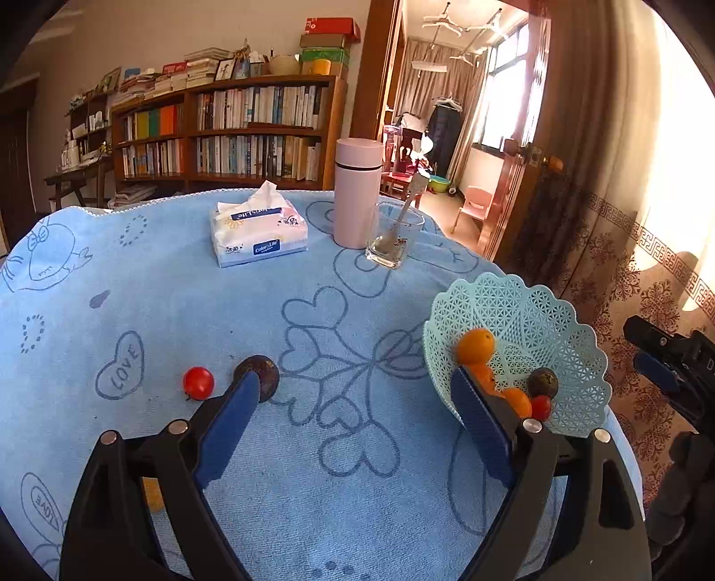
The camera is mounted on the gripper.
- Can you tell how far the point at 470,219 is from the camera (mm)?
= 2975
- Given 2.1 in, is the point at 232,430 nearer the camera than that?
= No
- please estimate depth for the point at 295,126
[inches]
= 42.4
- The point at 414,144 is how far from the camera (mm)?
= 2675
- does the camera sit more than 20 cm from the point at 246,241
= Yes
